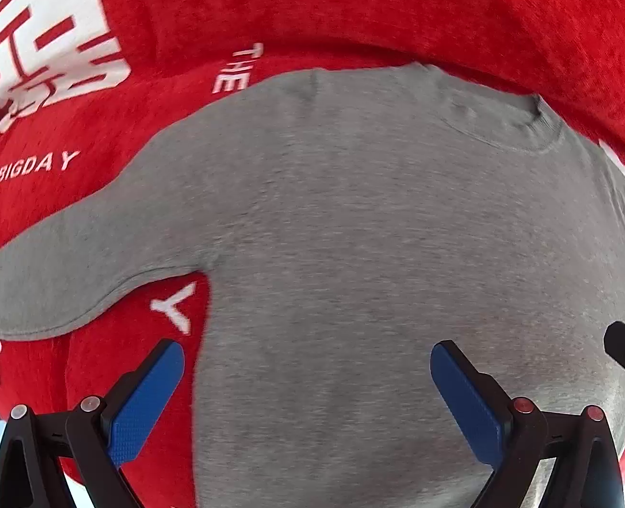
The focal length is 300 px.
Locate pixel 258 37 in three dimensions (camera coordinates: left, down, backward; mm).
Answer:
(46, -190, -208)

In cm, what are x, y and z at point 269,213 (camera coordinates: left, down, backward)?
(2.3, -2.3, -16.2)

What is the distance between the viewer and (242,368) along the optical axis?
0.141m

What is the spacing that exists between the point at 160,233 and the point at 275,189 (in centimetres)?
7.9

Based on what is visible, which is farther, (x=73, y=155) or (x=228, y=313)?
(x=73, y=155)

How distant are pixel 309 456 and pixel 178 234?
146 millimetres

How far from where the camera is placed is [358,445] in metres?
0.126

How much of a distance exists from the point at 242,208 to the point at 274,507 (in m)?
0.174

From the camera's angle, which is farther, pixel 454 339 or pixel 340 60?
pixel 340 60

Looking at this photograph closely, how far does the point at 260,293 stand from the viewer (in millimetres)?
150

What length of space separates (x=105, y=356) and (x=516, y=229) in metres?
0.278

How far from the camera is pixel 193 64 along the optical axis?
234 millimetres

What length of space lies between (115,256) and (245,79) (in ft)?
0.565

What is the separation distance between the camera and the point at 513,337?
13.3 centimetres

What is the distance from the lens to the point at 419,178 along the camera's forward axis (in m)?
0.161

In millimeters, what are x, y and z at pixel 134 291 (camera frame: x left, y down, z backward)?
(115, 25, -168)

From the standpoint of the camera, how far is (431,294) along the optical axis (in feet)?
0.466

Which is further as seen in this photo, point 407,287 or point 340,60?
point 340,60

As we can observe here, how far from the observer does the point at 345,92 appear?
0.616 ft

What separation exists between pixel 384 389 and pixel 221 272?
0.104 metres

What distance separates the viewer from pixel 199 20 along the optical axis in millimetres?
189
